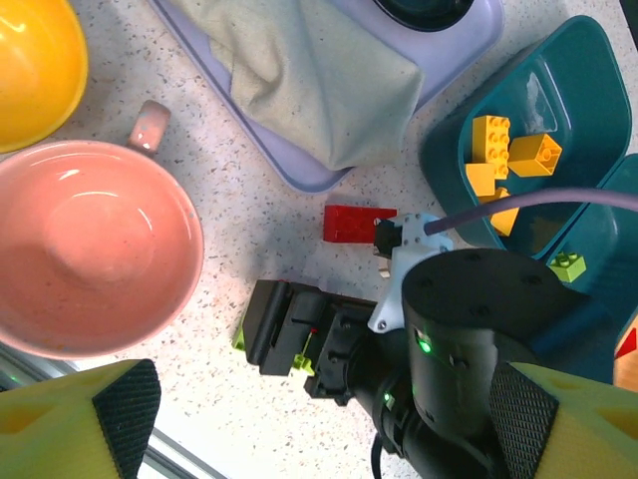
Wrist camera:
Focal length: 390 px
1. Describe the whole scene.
A black robot arm reaches over a speckled pale surface where a red toy brick lies. Around it are a pink bowl with a handle, a yellow bowl, a tray with a greyish cloth on it, and teal containers holding yellow-orange and green bricks. Parts of the gripper holding the camera show at the lower corners.
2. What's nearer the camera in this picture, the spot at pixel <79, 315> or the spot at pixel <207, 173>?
the spot at pixel <79, 315>
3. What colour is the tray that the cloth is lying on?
The tray is light purple.
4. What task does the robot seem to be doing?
Sorting toy bricks by colour
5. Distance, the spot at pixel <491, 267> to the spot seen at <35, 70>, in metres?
0.277 m
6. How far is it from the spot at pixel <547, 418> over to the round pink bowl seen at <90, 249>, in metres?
0.276 m
